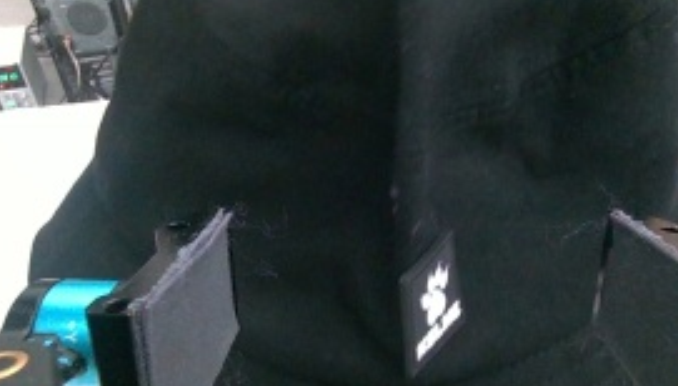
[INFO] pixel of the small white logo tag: x=434, y=304
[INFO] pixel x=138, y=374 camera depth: 7.0 cm
